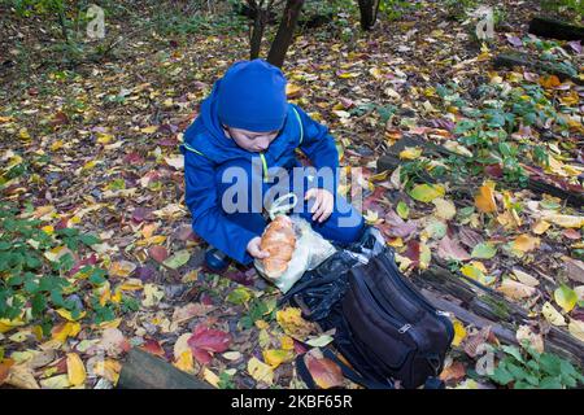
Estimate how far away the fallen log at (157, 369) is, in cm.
198.3
